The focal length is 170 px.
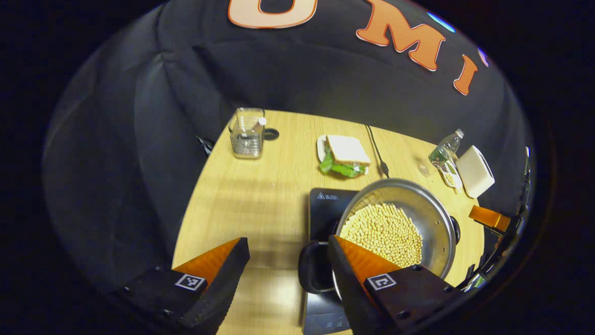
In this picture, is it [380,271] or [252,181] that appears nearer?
[380,271]

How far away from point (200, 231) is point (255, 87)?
17.77 inches

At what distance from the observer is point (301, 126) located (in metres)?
0.51

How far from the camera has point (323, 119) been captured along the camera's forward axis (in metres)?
0.57

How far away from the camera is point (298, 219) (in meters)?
0.30

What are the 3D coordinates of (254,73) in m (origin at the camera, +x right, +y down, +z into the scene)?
(-0.115, -0.304, 0.383)

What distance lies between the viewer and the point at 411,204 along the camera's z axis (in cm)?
24.3

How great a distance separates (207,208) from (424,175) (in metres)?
0.68

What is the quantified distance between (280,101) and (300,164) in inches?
10.05

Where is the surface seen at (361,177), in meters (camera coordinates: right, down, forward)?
(0.168, 0.029, 0.407)

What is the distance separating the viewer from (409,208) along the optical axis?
24.6cm

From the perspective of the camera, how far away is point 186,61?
0.923 feet

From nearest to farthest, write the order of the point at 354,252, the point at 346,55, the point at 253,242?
the point at 354,252 → the point at 253,242 → the point at 346,55

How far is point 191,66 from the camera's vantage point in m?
0.30

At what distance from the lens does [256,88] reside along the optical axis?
0.43 m

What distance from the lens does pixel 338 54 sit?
0.36 metres

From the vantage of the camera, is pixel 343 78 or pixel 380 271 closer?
pixel 380 271

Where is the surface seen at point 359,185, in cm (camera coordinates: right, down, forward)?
(15.6, 5.0, 38.7)

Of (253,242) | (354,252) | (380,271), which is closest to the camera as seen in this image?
(380,271)

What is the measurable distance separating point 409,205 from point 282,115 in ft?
1.57

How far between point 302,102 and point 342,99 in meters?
0.14

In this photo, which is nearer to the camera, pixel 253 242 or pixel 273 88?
pixel 253 242

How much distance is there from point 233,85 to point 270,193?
1.200 ft
